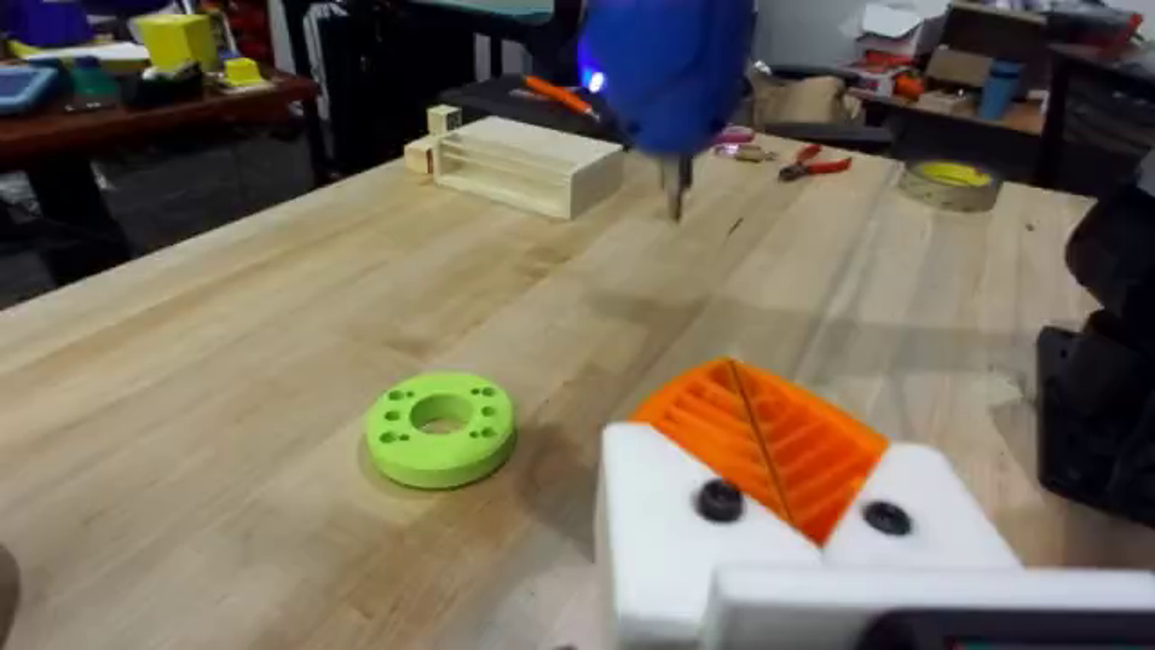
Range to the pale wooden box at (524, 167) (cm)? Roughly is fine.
70cm
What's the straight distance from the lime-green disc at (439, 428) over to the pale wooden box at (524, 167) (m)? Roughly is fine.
0.37m
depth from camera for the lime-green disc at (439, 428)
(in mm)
407mm
